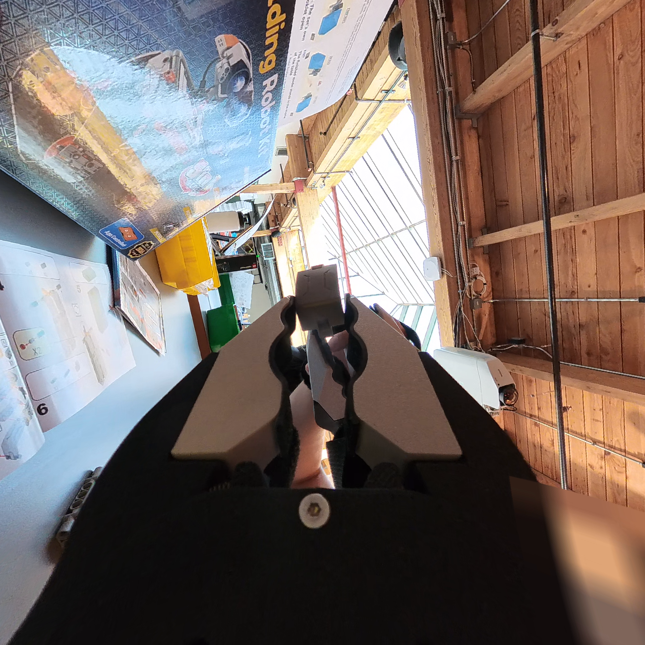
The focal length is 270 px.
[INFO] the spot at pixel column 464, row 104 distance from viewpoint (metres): 2.5
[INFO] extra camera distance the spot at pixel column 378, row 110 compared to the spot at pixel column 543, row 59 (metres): 2.2
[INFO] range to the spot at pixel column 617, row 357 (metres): 2.0
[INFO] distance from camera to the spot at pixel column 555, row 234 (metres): 2.3
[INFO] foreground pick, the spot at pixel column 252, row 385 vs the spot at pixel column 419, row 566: spot at pixel column 419, row 566
